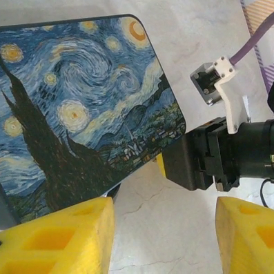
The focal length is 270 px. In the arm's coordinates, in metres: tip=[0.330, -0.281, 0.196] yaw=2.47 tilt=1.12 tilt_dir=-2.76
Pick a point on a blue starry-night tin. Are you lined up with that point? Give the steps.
Blue starry-night tin: pixel (63, 101)
Where the gripper would land if it went straight down: (40, 222)
Gap right in the image ≈ -0.001 m
Gap up in the image ≈ 0.077 m
Image right, in the arm's axes = (cos(yaw), sin(yaw)) = (cos(2.47), sin(2.47)) = (-0.783, 0.622)
Image up, in the arm's axes = (-sin(yaw), cos(yaw)) = (-0.622, -0.783)
Move = gap right · image right + gap up · image up = -0.001 · (-0.783, 0.622) + 0.077 · (-0.622, -0.783) = (-0.047, -0.061) m
New position = tip + move = (0.330, -0.281) + (-0.047, -0.061) = (0.283, -0.342) m
Distance to move = √((-0.047)² + (-0.061)²) = 0.077 m
Lined up (within 0.02 m)? 0.077 ≥ 0.02, so no
